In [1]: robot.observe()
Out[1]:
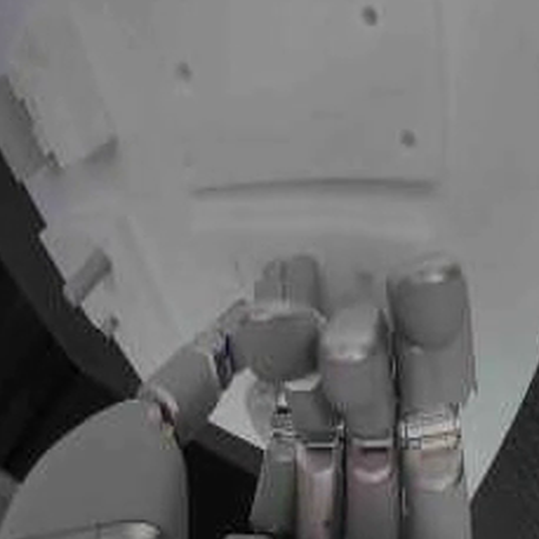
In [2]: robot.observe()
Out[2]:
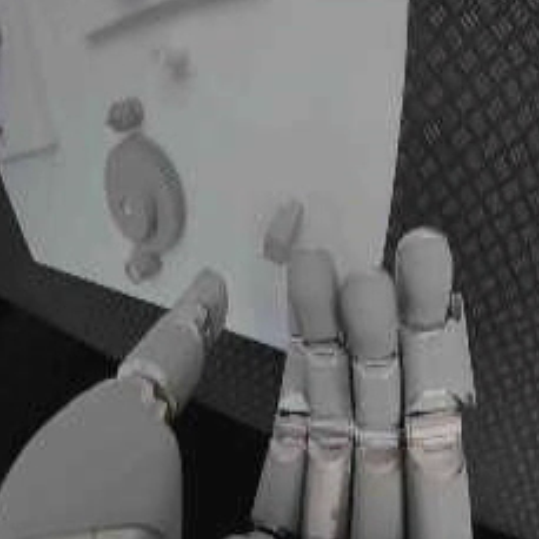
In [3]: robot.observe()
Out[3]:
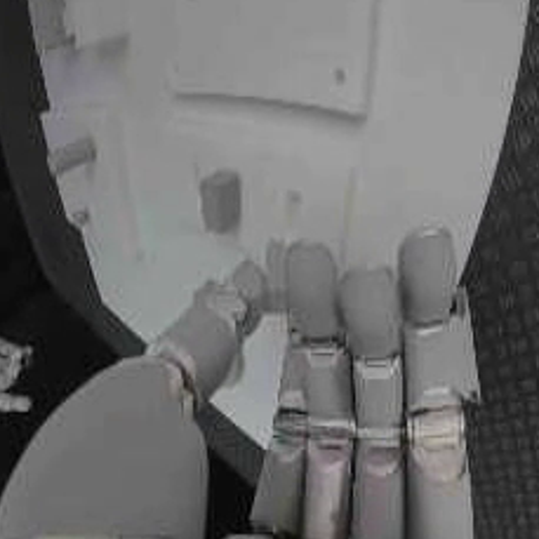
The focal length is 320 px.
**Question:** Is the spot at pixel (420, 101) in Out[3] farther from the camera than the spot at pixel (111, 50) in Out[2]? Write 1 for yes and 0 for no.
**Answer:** 0

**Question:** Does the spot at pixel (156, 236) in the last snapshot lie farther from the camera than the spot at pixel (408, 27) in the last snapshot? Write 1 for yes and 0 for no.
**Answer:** 1

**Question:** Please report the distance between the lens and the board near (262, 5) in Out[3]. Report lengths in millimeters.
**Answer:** 117 mm.

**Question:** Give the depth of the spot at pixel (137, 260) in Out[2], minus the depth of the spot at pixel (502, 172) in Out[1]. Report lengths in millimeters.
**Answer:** 115 mm.

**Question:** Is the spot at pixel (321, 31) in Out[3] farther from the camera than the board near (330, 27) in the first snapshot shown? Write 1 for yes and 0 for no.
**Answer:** 1

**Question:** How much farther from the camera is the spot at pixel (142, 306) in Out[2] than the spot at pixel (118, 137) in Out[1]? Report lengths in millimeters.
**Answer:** 98 mm.

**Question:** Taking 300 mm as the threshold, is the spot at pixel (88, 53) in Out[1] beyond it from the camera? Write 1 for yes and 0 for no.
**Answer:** 0

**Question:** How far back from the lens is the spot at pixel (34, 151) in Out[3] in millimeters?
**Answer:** 360 mm.

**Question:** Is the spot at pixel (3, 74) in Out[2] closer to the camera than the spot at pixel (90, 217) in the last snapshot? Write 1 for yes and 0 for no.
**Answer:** 1

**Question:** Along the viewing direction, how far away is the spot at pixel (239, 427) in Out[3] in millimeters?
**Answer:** 280 mm.

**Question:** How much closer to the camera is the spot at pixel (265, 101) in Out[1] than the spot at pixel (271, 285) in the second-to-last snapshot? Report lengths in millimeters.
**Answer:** 77 mm.

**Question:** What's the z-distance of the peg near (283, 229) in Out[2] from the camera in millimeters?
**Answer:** 136 mm.

